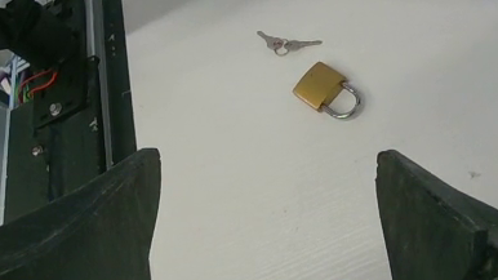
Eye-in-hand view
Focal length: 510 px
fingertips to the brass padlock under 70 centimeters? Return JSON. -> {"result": true}
